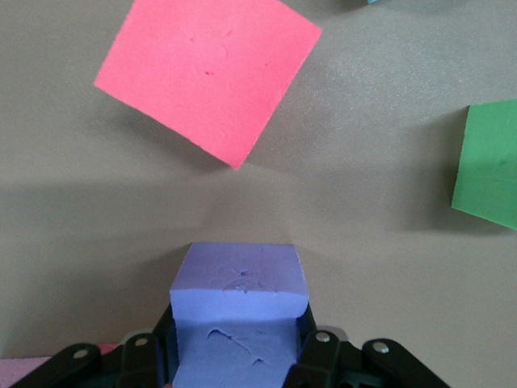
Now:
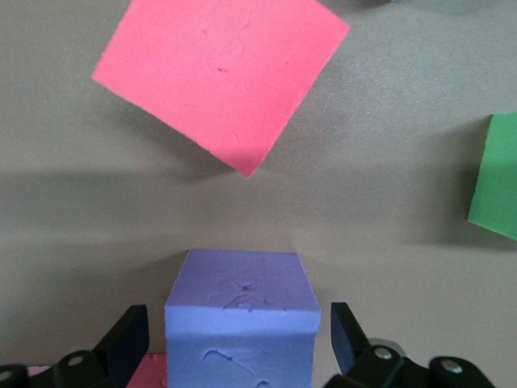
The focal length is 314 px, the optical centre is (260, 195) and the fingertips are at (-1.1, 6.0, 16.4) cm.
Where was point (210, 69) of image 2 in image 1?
[198, 73]
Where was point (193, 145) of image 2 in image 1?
[187, 143]
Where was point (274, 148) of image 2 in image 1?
[263, 143]
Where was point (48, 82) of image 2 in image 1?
[54, 90]
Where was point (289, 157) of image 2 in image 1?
[279, 152]
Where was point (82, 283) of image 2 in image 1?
[91, 277]
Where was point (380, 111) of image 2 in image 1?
[363, 106]
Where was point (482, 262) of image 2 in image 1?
[468, 246]
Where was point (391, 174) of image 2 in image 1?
[376, 165]
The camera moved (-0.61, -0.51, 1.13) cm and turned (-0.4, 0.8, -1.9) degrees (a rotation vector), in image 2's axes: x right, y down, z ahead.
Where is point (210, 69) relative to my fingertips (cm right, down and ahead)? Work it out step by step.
Same point in image 1: (198, 73)
Lens distortion: small
Corrected for the turn = (198, 73) rotated by (0.4, -0.8, 1.9) degrees = (197, 68)
Disparity in x = 197 - 210 = -13 px
Pixels from centre = 197 - 260 = -63 px
Depth = (focal length * move right - pixels from centre * move ahead) / disparity = (314 * (-0.61) - (-63) * 1.13) / (-13) = (-191.54 - (-71.19)) / (-13) = -120.35 / (-13) = 9.3 cm
Right of the camera = (x - centre x) * depth / focal length = (210 - 260) * 9.3 / 314 = -1.5 cm
Down from the camera = (y - centre y) * depth / focal length = (69 - 195) * 9.3 / 314 = -3.7 cm
From the fingertips = (right, down, depth) - fingertips = (-1.5, -3.7, 9.3) - (-1.1, 6.0, 16.4) = (-0.4, -9.7, -7.1) cm
If I closed now, would that point be between the fingertips? no
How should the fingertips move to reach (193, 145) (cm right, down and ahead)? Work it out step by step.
Same point in image 1: (187, 143)
Lens distortion: small
Corrected for the turn = (187, 143) rotated by (0.4, -0.8, 1.9) degrees = (184, 138)
Disparity in x = 184 - 193 = -9 px, too small to triangulate
Estimated depth ≈ 16.1 cm
Right of the camera = (x - centre x) * depth / focal length = (193 - 260) * 16.1 / 314 = -3.4 cm
Down from the camera = (y - centre y) * depth / focal length = (145 - 195) * 16.1 / 314 = -2.6 cm
From the fingertips = (right, down, depth) - fingertips = (-3.4, -2.6, 16.1) - (-1.1, 6.0, 16.4) = (-2.3, -8.6, -0.3) cm
If I closed now, would that point be between the fingertips? no
